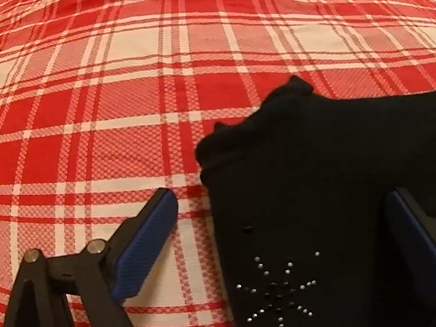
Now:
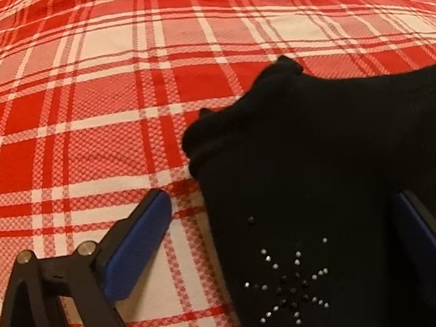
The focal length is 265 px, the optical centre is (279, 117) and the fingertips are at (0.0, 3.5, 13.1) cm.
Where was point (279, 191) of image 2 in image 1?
[281, 205]
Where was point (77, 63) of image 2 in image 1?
[104, 64]
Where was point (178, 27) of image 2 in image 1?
[203, 33]
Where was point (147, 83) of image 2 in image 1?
[169, 88]
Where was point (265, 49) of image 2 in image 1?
[286, 59]
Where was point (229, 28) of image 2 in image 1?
[253, 36]
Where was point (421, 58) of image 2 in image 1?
out of view
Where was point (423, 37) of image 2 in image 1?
out of view
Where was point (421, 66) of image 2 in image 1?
out of view
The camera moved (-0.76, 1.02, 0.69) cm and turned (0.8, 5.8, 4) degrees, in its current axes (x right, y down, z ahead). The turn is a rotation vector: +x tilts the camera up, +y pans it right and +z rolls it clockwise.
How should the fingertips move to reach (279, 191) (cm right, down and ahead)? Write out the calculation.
Same point in image 1: (281, 205)
Lens distortion: small
With the camera's turn undone = (281, 205) rotated by (-0.8, -5.8, -4) degrees = (260, 210)
Disparity in x = 260 - 279 = -19 px
Pixels from centre = 260 - 279 = -19 px
Depth = (focal length * move right - pixels from centre * move ahead) / disparity = (265 * (-0.76) - (-19) * 0.69) / (-19) = (-201.4 - (-13.11)) / (-19) = -188.29 / (-19) = 9.9 cm
Right of the camera = (x - centre x) * depth / focal length = (279 - 279) * 9.9 / 265 = 0.0 cm
Down from the camera = (y - centre y) * depth / focal length = (191 - 117) * 9.9 / 265 = 2.8 cm
Offset = (right, down, depth) - fingertips = (0.0, 2.8, 9.9) - (0.0, 3.5, 13.1) = (0.0, -0.7, -3.2) cm
Would closing now pinch that exact spot? maybe
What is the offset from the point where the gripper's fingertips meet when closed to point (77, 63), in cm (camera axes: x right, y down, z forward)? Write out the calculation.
Same point in image 1: (104, 64)
Lens distortion: too large to triangulate
Estimated depth ~ 14.6 cm
Right of the camera ~ -14.4 cm
Down from the camera ~ -3.8 cm
Offset = (right, down, depth) - fingertips = (-14.4, -3.8, 14.6) - (0.0, 3.5, 13.1) = (-14.4, -7.3, 1.5) cm
Would closing now pinch that exact spot? no
